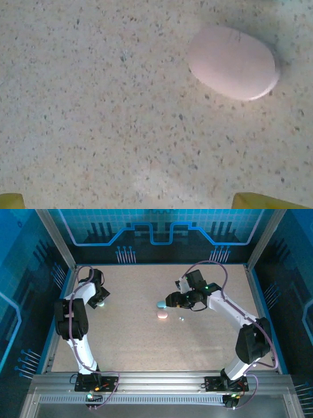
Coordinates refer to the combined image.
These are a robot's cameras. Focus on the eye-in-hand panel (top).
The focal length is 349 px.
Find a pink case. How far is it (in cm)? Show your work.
Location: (232, 62)
Opposite edges: (191, 42), (276, 85)
Size in pixels = sqrt((276 - 191)^2 + (85 - 42)^2) = 95 px
Physical size ≈ 6.0 cm
Distance from the camera = focal length * physical size / size in pixels = 349 * 6.0 / 95 = 22.0 cm
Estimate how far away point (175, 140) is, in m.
0.271
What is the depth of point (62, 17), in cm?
34.3
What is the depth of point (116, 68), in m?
0.304
